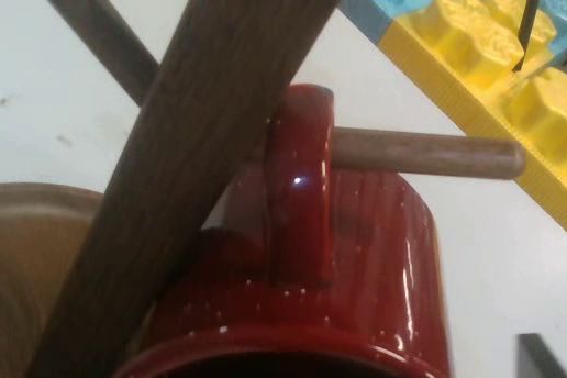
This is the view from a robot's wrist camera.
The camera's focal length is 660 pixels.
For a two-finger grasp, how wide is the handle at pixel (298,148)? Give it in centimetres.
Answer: It measures about 1.4 cm.
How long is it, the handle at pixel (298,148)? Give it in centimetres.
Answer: Roughly 4.5 cm at its longest.
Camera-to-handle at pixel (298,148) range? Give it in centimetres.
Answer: 14.1 cm, roughly.
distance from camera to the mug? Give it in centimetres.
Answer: Maybe 13.9 cm.
